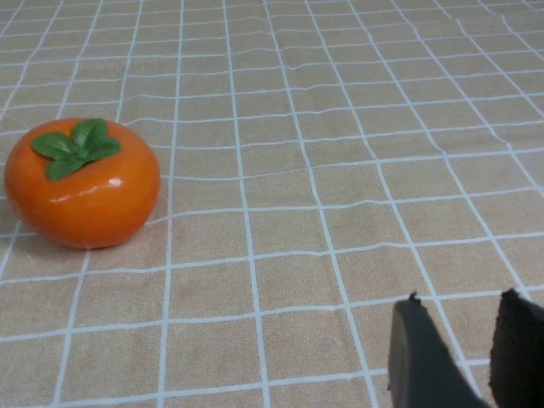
Prompt: Can you see a glossy orange persimmon? True or false?
Response: true

Prompt: Tell me the distance from the viewpoint to point [107, 51]. Answer in millimetres.
Response: 507

Prompt: How far is point [491, 283] from where the picture was taken, in millimetres?
Response: 284

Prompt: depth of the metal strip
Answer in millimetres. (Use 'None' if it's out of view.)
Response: None

